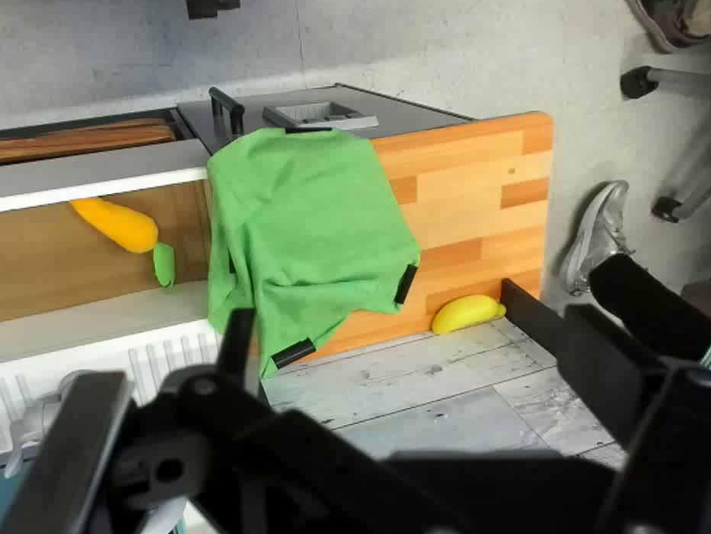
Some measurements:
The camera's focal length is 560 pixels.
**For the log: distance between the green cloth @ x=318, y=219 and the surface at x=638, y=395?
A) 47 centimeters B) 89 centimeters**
A) 47 centimeters

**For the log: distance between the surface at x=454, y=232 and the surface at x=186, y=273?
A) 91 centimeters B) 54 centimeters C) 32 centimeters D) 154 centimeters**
C) 32 centimeters

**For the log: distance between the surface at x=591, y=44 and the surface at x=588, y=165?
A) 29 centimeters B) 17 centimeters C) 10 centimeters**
A) 29 centimeters

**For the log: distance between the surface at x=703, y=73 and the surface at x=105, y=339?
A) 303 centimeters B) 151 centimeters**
B) 151 centimeters

